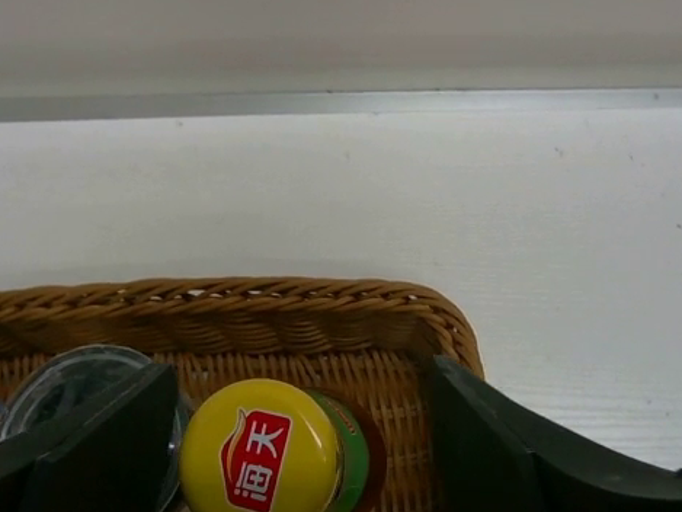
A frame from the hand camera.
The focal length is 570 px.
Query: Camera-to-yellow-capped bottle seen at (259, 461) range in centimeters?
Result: 11.0 centimetres
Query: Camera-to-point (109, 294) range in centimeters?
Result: 27.6 centimetres
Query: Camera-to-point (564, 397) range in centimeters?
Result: 30.8 centimetres
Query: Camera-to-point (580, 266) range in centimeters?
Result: 34.1 centimetres
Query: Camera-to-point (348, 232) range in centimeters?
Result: 35.5 centimetres
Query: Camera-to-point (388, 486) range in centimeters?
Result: 28.2 centimetres
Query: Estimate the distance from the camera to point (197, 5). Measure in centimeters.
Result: 35.7 centimetres
